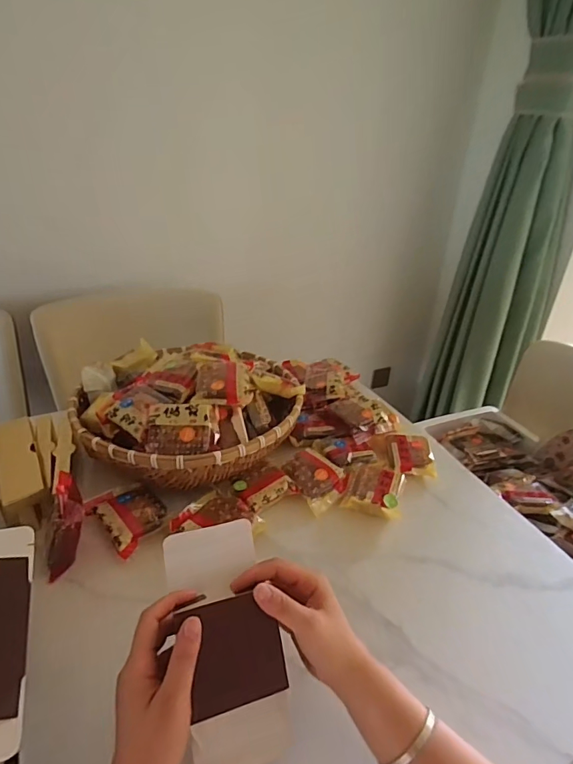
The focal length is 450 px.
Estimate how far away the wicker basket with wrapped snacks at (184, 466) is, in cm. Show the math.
Edges: (67, 411), (299, 416)
True size ≈ 37.9 cm
Apparent size = sqrt((299 - 67)^2 + (416 - 411)^2) = 232 px
Distance from the camera = focal length * true size / apparent size = 450 * 37.9 / 232 = 73.5 cm
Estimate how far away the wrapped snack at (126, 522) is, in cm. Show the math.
Edges: (86, 502), (129, 557)
True size ≈ 9.4 cm
Apparent size = sqrt((129 - 86)^2 + (557 - 502)^2) = 70 px
Distance from the camera = focal length * true size / apparent size = 450 * 9.4 / 70 = 60.4 cm
